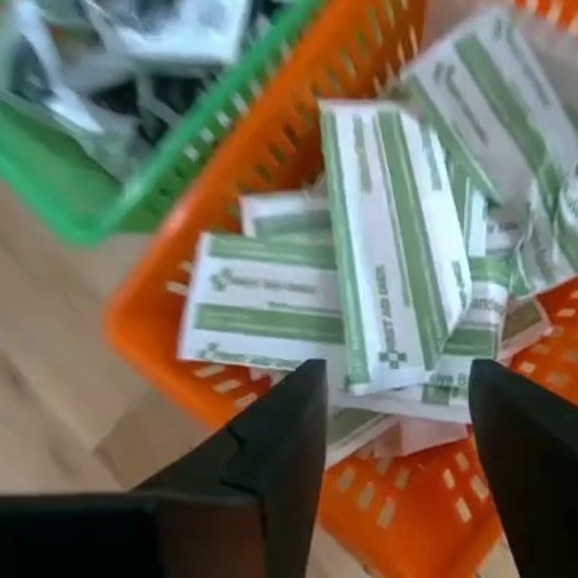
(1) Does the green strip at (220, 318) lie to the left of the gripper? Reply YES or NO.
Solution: YES
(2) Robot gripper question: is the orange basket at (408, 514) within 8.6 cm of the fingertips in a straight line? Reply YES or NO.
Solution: YES
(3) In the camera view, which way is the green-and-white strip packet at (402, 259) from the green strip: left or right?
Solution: right
